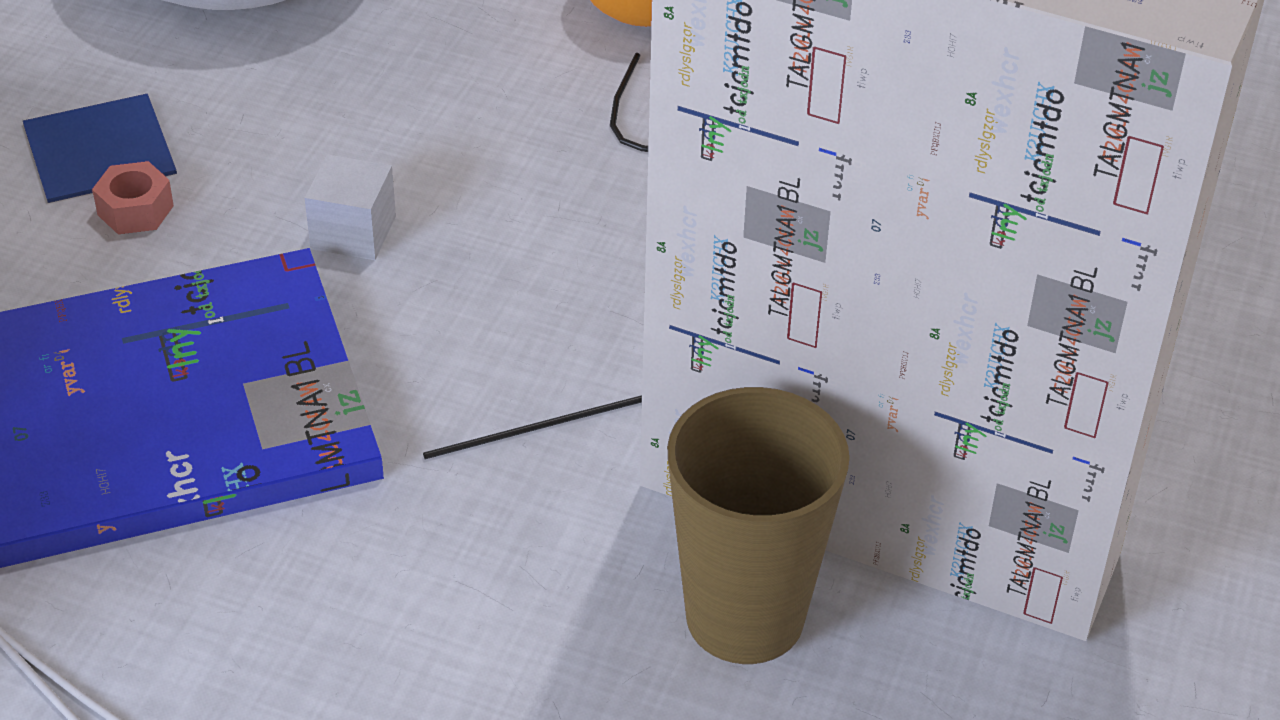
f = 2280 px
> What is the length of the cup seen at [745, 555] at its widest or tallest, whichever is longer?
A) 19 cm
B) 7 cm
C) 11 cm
C
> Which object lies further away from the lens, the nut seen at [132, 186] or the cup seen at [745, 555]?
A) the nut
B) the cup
A
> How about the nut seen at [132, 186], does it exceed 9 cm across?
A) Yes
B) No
B
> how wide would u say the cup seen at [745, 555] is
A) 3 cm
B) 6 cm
B
